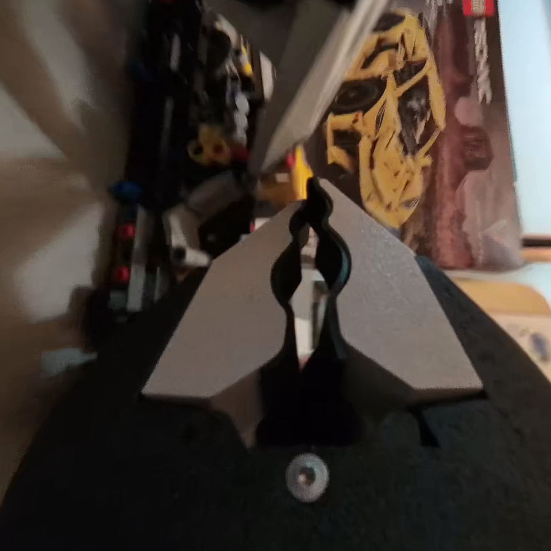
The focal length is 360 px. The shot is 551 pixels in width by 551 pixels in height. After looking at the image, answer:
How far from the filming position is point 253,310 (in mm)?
84

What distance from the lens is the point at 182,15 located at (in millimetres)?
137

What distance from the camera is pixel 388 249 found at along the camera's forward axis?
3.80 inches

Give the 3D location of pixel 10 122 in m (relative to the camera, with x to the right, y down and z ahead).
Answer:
(-0.070, -0.042, 0.100)

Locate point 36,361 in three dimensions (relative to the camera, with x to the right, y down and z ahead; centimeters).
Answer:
(-6.8, 2.3, 11.6)

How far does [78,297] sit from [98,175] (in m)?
0.043

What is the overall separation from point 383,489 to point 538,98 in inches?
206.44

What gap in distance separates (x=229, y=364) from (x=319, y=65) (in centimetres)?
8.7

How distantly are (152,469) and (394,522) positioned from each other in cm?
3.4

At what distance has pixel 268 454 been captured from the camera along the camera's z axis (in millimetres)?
56

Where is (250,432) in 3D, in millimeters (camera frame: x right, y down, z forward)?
(-4, 33, 85)

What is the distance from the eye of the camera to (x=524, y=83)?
12.286 ft

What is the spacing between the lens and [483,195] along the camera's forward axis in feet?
1.241

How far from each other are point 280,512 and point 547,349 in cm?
49.4

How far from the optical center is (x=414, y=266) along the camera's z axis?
91 mm

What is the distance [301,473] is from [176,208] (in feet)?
0.369

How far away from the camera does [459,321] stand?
0.076m

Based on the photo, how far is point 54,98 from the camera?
0.364 ft
